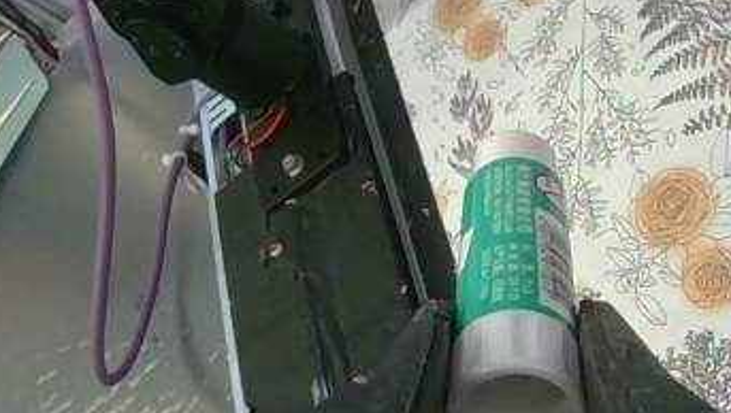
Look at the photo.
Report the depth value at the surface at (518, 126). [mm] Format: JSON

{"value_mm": 487}

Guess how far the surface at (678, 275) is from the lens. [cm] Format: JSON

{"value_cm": 38.7}

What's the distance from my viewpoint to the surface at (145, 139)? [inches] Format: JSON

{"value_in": 29.1}

